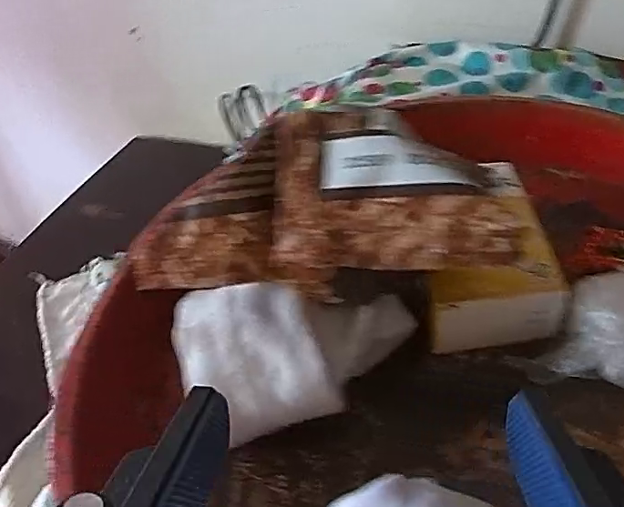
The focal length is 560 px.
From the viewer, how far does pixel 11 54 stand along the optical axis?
0.727 meters

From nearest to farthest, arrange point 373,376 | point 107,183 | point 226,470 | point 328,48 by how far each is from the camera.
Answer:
1. point 226,470
2. point 373,376
3. point 328,48
4. point 107,183

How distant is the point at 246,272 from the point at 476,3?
35.2cm

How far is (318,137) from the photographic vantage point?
0.526ft

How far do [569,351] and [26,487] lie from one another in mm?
315

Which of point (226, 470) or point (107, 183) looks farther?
point (107, 183)

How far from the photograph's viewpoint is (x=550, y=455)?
0.271 ft

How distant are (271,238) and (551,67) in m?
0.300

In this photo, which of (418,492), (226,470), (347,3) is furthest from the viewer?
(347,3)

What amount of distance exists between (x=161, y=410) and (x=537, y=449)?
162 millimetres

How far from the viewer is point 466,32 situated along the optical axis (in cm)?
42.5

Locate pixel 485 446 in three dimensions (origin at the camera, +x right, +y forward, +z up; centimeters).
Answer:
(6.0, 18.2, -6.9)

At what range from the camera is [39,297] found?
484 mm

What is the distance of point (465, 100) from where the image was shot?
0.287m

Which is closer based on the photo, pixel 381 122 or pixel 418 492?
pixel 418 492

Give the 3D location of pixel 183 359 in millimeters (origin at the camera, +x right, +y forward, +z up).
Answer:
(-44, 186, -36)

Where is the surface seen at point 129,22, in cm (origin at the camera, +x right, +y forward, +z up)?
(-21.5, 58.4, 26.4)

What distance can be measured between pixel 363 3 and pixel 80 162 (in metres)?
0.550

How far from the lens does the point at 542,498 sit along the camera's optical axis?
3.32 inches

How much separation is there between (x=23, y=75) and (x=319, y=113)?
30.29 inches

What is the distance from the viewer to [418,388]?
205mm

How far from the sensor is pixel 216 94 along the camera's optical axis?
599mm

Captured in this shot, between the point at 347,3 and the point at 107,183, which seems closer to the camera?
the point at 347,3
